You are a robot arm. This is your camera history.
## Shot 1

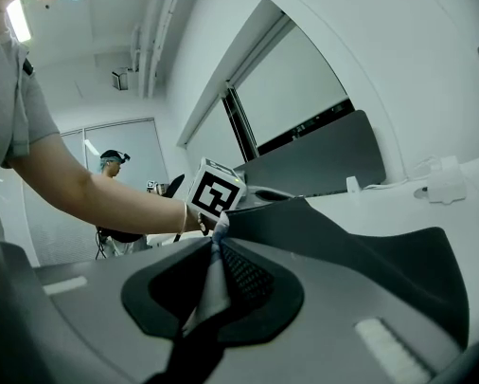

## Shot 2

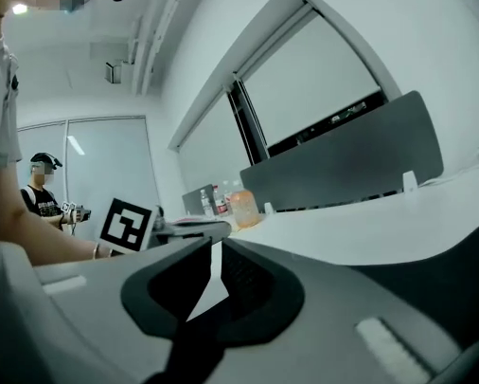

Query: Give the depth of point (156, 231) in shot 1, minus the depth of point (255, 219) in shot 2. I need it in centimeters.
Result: -38.6 centimetres
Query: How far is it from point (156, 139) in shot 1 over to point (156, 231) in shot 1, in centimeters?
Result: Around 221.5 centimetres
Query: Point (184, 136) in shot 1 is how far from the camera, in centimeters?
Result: Around 185.9 centimetres
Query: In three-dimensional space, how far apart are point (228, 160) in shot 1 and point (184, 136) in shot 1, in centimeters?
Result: Around 97.5 centimetres
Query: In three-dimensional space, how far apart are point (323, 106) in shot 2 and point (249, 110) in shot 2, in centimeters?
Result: Around 49.2 centimetres
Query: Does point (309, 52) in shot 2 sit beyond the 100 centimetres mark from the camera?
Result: No
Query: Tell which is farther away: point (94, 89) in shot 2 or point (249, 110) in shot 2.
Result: Point (94, 89) in shot 2
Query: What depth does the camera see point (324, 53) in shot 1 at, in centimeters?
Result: Around 35.8 centimetres
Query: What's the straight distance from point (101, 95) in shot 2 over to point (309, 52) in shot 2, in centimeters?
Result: Around 259.3 centimetres
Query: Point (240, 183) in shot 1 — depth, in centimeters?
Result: Around 18.1 centimetres
